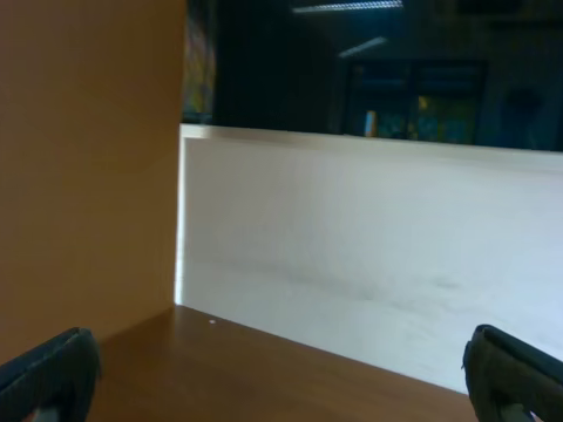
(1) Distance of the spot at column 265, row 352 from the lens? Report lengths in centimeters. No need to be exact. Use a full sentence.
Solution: The spot at column 265, row 352 is at a depth of 66 cm.
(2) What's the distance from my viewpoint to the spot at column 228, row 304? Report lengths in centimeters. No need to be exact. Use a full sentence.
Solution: The spot at column 228, row 304 sits 77 cm from the camera.
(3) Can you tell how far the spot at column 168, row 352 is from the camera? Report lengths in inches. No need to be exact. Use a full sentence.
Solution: The spot at column 168, row 352 lies at roughly 25 in from the camera.
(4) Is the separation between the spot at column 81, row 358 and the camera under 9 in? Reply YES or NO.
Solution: YES
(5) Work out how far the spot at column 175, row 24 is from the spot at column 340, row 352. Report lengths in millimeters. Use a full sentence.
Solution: The spot at column 175, row 24 and the spot at column 340, row 352 sit about 667 mm from each other.
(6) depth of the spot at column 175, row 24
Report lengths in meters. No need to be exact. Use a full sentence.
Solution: The distance from the camera to the spot at column 175, row 24 is 0.70 m.
